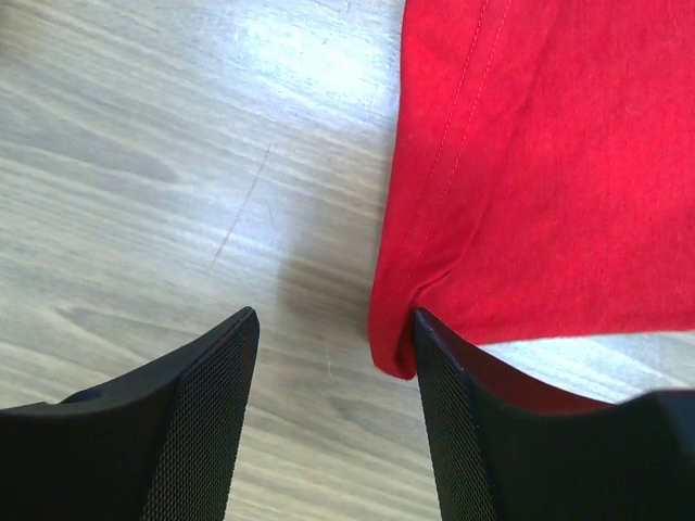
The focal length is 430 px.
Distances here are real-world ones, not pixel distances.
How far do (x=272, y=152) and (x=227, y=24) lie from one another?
0.04 m

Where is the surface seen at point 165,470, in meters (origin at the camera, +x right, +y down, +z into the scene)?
(-0.034, 0.037, 0.076)

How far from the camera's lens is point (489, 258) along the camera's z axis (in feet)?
0.52

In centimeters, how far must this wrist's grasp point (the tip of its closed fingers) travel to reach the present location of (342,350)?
3.1

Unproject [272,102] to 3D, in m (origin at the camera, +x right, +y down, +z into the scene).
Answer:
(-0.028, -0.058, 0.150)

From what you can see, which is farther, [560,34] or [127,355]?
[127,355]

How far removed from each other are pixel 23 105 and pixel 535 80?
184 millimetres

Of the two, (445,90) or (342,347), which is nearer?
(445,90)

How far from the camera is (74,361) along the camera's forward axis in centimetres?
18.6

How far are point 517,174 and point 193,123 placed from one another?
0.12 metres

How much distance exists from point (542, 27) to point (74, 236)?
188 millimetres

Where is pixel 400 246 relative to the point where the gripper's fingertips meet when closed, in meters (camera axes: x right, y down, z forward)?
(0.025, -0.026, 0.007)

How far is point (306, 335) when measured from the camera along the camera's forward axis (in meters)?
0.17

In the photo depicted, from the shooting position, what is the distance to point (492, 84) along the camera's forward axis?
0.462ft

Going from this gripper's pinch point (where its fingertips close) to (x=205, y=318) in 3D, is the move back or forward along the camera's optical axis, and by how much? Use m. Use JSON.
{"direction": "forward", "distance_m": 0.026}

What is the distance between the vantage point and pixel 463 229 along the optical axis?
153mm

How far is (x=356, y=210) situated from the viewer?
159 mm

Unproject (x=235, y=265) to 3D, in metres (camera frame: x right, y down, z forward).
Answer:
(-0.046, 0.000, 0.168)

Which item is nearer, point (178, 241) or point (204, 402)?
point (204, 402)

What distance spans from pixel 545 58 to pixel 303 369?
0.478 ft

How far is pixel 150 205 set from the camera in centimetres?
16.4

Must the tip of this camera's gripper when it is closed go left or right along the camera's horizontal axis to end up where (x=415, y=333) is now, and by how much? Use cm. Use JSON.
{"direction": "right", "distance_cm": 2.8}

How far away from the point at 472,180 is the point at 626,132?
0.05 m

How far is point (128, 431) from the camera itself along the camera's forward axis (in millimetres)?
64

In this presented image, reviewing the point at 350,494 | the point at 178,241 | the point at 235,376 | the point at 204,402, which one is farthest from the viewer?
the point at 350,494

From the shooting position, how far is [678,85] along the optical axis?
0.453 ft

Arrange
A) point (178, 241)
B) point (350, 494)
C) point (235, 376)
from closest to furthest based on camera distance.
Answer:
point (235, 376), point (178, 241), point (350, 494)
